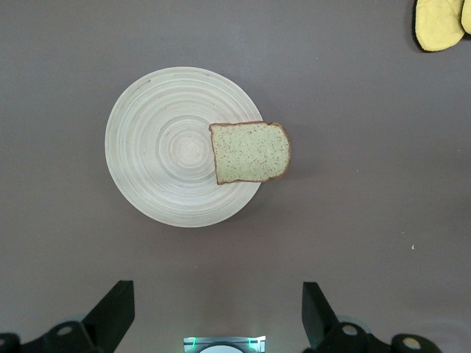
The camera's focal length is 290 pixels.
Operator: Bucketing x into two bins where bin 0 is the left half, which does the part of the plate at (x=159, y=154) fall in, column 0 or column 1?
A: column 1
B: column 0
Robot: B
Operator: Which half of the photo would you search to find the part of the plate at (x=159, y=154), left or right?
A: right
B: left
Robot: B
